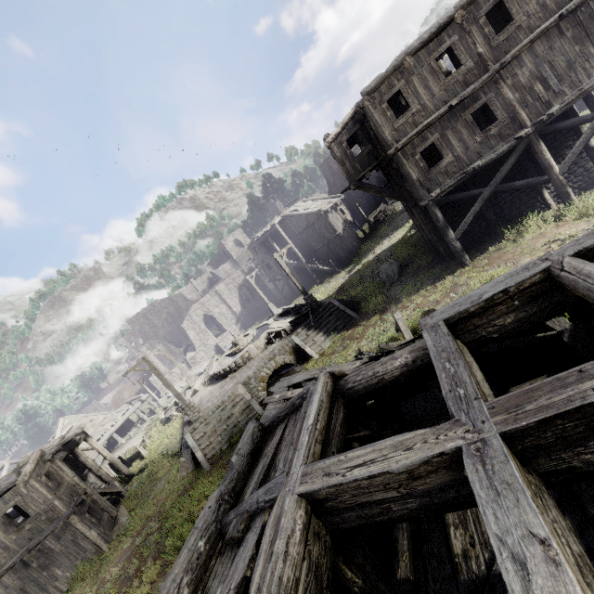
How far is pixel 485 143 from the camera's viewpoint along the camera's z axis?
13.1m

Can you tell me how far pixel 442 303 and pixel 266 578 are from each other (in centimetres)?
1262

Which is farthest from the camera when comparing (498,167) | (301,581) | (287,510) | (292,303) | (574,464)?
(292,303)

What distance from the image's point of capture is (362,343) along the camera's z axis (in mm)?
15055

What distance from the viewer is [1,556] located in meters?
13.2

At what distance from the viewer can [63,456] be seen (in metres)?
16.5

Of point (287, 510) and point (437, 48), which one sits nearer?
point (287, 510)

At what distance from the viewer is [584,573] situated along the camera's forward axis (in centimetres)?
208

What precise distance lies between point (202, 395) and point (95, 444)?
762cm

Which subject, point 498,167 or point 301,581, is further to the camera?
point 498,167

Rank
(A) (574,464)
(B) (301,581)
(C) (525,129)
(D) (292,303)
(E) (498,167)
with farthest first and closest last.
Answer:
(D) (292,303) → (E) (498,167) → (C) (525,129) → (B) (301,581) → (A) (574,464)

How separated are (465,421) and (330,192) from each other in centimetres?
4906

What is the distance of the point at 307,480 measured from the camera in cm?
386

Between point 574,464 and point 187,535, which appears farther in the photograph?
point 187,535

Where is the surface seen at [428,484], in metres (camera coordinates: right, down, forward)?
(1.41, 2.02, 3.20)

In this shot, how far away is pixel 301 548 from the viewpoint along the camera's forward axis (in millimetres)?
3328

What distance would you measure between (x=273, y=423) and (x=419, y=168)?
13.0 meters

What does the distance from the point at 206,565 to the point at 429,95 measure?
1703 cm

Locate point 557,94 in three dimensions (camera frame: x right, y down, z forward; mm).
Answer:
(10546, -8215, 12031)

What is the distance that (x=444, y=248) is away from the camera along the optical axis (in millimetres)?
16688

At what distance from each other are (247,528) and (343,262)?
3307cm

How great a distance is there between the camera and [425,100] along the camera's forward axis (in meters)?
13.1

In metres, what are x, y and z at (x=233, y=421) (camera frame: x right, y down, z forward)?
(-3.51, 6.88, 16.38)
